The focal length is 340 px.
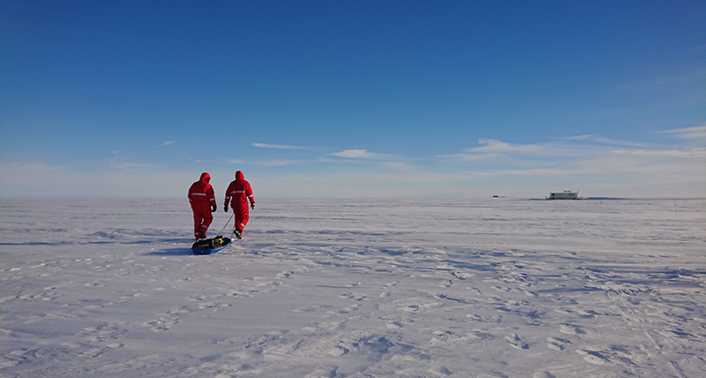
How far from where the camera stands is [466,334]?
3.00 meters

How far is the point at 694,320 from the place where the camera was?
3.32m

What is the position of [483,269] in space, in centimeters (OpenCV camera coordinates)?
(207, 129, 543)

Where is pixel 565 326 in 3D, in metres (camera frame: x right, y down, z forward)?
(1.98, 1.28, 3.18)

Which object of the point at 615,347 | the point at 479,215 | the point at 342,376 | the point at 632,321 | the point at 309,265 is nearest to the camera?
the point at 342,376

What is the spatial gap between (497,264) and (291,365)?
440cm

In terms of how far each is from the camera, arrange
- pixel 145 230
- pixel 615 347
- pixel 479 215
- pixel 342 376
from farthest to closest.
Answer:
1. pixel 479 215
2. pixel 145 230
3. pixel 615 347
4. pixel 342 376

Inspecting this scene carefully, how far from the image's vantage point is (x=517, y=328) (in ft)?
10.2

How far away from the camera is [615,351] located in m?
2.69

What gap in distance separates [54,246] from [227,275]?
223 inches

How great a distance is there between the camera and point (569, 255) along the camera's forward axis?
21.3 feet

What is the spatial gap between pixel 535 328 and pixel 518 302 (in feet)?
2.42

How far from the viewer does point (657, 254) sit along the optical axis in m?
6.52

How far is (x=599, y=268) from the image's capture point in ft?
18.1

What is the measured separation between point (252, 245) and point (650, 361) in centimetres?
714

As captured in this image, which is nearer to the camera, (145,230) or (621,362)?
(621,362)

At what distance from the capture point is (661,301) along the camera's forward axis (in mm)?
3844

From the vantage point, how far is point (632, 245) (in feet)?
24.8

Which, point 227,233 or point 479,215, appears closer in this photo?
point 227,233

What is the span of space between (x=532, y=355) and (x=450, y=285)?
193 centimetres

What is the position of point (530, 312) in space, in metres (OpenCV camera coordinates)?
(1.85, 1.28, 3.54)

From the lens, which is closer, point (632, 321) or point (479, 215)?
point (632, 321)

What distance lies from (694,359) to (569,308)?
1.11 m
